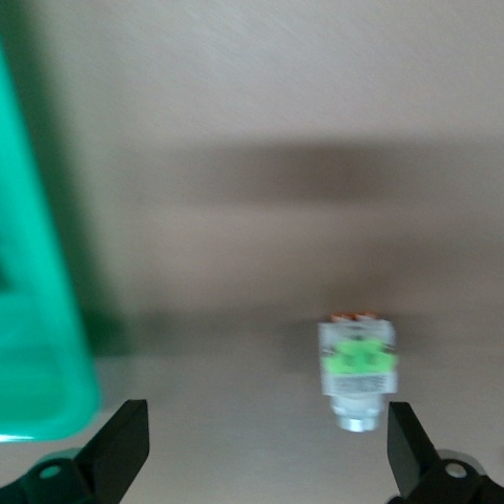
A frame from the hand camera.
how much do we shift the wrist sideways to center the fingers on the green tray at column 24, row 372
Options: 0.161 metres to the left | 0.161 metres to the right
Answer:
0.161 metres to the left
How far ahead, along the approach direction, is the green tray from the gripper fingers?
Options: 0.062 metres | 0.127 metres | 0.182 metres | 0.089 metres
Answer:
0.089 metres
